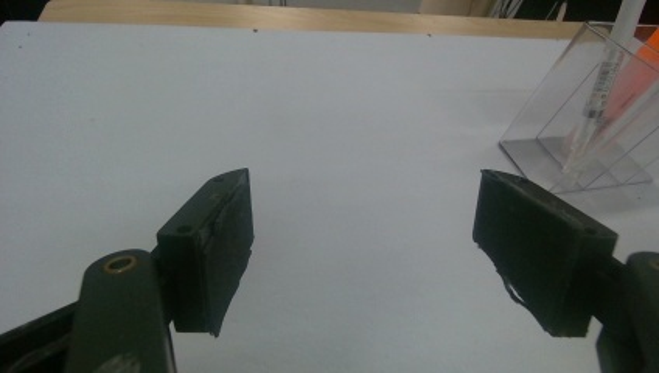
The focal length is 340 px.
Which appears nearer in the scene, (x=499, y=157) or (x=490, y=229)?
(x=490, y=229)

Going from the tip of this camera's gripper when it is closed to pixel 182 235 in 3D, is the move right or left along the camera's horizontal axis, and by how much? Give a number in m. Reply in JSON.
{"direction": "left", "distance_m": 0.038}

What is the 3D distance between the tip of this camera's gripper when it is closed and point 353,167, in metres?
0.126

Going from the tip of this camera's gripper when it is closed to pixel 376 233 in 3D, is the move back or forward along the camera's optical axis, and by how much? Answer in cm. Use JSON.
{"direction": "forward", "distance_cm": 9.1}

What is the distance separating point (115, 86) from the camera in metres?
0.250

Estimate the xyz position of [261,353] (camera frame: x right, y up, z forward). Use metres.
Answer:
(-0.030, -0.075, 0.151)

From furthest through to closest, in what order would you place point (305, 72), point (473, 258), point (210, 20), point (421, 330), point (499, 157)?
point (210, 20) → point (305, 72) → point (499, 157) → point (473, 258) → point (421, 330)

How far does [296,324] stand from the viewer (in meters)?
0.161

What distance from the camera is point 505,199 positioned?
3.55 inches

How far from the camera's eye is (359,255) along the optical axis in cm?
19.1

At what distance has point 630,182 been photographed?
0.270 metres

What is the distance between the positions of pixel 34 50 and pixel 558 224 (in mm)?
357

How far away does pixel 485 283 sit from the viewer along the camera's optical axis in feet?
0.631

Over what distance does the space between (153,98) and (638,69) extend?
311mm

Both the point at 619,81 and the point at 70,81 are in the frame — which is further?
the point at 70,81

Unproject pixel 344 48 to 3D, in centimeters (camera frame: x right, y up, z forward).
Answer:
(1.5, 14.0, 34.2)

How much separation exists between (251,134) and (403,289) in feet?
0.479

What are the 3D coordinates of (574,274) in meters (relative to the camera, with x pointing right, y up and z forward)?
(0.052, -0.018, 0.070)

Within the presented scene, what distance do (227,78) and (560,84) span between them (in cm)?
24.9

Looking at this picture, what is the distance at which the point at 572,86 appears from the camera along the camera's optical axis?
0.228m

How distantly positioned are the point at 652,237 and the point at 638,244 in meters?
0.019

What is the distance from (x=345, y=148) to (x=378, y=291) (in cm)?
10.9

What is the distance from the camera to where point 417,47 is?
0.372 meters

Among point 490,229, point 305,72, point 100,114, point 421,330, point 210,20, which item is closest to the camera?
point 490,229

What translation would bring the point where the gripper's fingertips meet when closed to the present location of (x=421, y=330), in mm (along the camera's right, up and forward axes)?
(37, -70, 58)

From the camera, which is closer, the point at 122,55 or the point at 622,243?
the point at 622,243

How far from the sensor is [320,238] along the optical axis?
7.66 inches
